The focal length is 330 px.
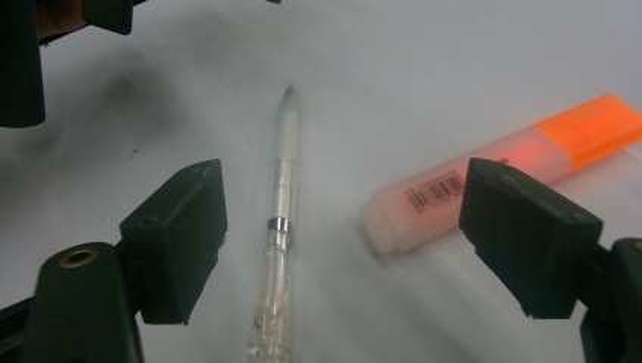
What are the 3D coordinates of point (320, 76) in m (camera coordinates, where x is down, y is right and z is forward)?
(-0.061, 0.000, 0.191)

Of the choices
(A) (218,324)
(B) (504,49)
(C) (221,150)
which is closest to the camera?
(A) (218,324)

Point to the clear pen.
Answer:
(279,227)

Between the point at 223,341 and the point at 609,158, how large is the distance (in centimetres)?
17.4

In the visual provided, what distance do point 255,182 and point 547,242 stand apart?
0.116 meters

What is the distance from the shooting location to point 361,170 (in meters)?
0.150

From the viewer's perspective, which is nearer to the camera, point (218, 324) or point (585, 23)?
point (218, 324)

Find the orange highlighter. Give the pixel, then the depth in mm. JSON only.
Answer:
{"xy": [532, 156], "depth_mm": 127}

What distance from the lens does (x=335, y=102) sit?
17.7 cm

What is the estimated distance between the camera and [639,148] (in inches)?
5.57

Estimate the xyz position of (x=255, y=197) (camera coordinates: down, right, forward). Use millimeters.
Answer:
(7, -29, 148)

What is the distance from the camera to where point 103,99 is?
20.1cm

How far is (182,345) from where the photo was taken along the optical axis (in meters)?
0.116

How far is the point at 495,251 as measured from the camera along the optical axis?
0.273 ft

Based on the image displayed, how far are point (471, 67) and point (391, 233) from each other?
4.63 inches

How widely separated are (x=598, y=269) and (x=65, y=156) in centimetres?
22.5

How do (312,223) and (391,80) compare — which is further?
(391,80)

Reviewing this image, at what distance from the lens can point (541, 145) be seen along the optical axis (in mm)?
129

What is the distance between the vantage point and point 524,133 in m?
0.134
